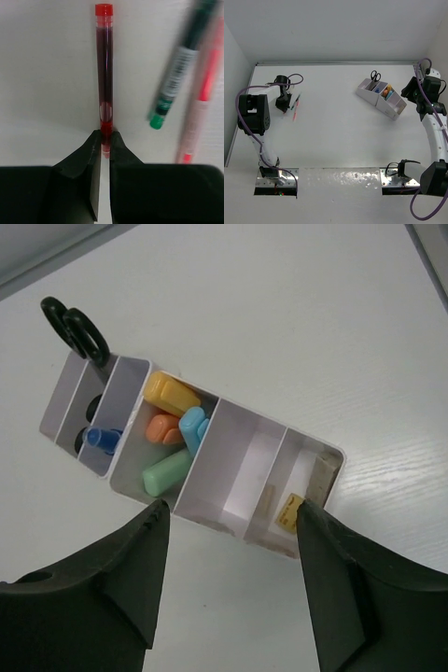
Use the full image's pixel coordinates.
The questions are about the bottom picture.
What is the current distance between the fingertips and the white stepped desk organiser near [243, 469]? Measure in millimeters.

220 mm

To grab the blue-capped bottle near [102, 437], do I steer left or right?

left

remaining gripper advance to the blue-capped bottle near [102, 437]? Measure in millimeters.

108 mm

